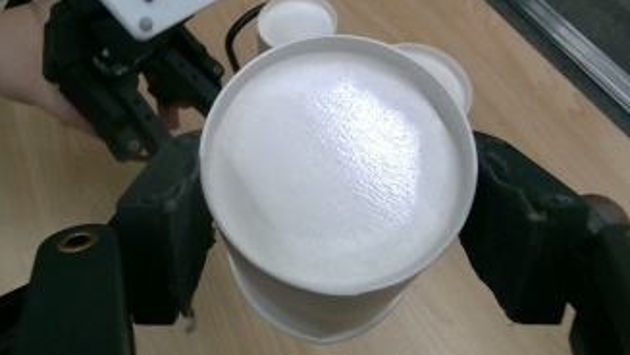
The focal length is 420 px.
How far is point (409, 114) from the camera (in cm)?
9.0
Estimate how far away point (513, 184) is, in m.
0.076
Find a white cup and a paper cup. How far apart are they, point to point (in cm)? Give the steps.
White cup: at (297, 16), depth ≈ 28.4 cm
Paper cup: at (340, 159), depth ≈ 8.6 cm
Offset across the image ≈ 8.7 cm
Depth offset = 28.4 - 8.6 = 19.8 cm
Distance = √(offset across the image² + depth offset²) = √(8.7² + 19.8²) = 21.6 cm
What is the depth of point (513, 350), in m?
0.316
